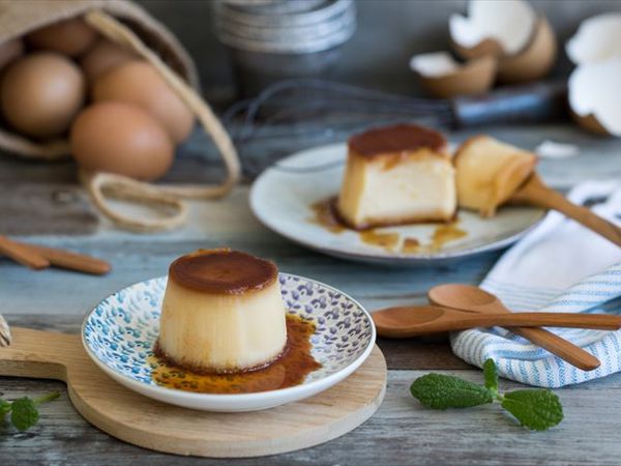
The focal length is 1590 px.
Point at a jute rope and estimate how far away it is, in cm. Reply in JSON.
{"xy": [153, 191], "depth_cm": 104.2}
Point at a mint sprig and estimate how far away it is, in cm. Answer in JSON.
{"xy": [489, 392], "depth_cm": 78.3}
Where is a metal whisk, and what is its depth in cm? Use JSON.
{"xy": [362, 110], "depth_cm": 125.8}
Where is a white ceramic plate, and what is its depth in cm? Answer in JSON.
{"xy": [325, 179], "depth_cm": 105.4}
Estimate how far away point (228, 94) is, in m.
1.291
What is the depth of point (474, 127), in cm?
120.8
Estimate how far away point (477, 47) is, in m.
1.231
